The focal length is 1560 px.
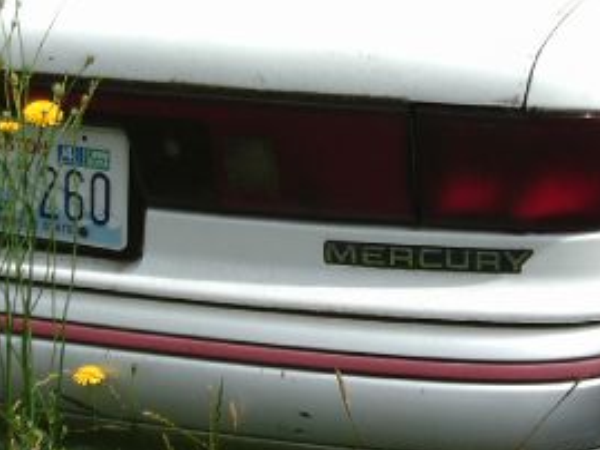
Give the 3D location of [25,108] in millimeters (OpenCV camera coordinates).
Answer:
(-361, -155, 2084)

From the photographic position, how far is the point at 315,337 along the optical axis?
2.09 metres

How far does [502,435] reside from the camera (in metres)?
2.04

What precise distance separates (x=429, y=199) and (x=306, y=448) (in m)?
0.38

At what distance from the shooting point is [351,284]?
6.89 ft

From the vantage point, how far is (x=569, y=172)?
6.64ft

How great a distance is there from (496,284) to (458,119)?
0.22 meters

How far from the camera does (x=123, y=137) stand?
7.23 ft

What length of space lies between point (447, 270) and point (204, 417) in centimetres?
39

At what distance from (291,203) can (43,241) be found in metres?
0.38

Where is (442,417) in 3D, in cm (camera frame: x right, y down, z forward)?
(19, 25, 205)

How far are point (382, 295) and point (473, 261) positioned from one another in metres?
0.13

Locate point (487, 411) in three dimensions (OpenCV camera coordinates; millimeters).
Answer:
(242, 241, 2029)

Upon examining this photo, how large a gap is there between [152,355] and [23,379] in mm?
173

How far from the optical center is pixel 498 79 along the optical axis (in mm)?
1986

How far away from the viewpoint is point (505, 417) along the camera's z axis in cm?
203

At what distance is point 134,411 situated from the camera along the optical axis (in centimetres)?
218

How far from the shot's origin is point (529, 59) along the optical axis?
78.8 inches
